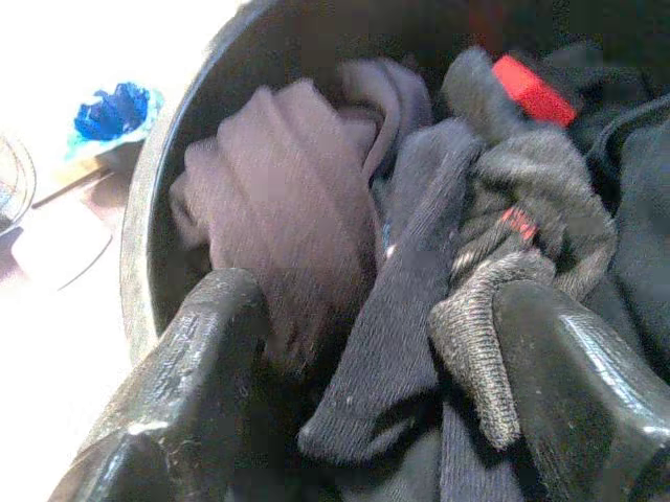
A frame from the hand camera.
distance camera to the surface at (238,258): 119 mm
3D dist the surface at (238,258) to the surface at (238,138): 48 mm
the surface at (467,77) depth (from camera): 190 mm
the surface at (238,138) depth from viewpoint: 145 mm
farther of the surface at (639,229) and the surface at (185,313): the surface at (639,229)
